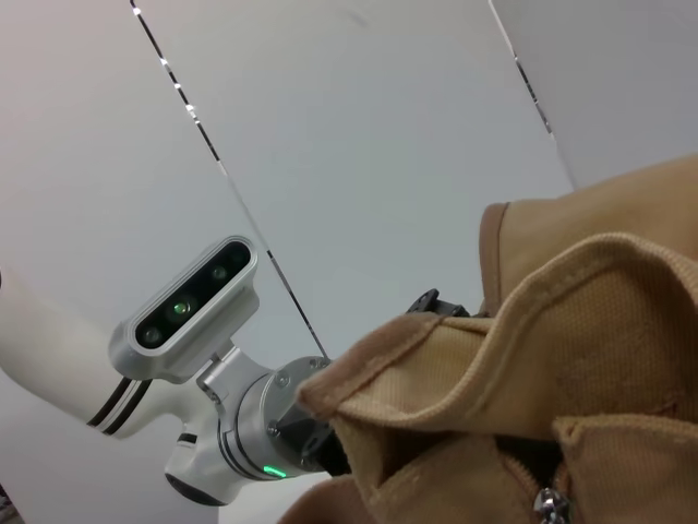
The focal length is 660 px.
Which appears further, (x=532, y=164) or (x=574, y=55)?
(x=532, y=164)

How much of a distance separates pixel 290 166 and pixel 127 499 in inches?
18.25

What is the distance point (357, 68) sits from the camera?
2.803 feet

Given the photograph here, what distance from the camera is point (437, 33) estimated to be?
2.864 feet

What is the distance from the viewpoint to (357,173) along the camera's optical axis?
0.865 metres

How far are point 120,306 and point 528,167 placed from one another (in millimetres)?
566

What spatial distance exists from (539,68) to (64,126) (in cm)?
58.6

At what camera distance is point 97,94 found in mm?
789

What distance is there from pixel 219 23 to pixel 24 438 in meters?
0.551

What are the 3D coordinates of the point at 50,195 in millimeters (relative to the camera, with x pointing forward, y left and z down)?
(783, 359, -80)

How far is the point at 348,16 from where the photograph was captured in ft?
2.777

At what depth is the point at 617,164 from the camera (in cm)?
80.8

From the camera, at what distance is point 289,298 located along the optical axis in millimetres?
860

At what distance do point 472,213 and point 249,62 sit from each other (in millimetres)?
353

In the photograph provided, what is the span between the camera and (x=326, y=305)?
0.870 meters

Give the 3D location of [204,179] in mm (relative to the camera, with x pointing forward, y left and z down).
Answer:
(823, 189, -105)

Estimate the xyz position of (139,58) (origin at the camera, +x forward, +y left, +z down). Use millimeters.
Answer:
(796, 260, -245)

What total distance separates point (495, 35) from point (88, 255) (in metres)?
0.592

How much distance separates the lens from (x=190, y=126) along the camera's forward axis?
0.815 meters
